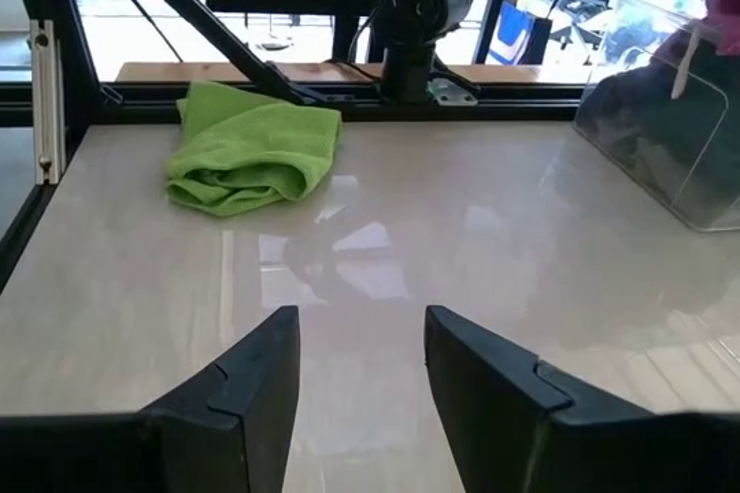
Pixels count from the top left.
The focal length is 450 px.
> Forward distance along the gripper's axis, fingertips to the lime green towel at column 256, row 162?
0.285 m
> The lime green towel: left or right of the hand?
Left
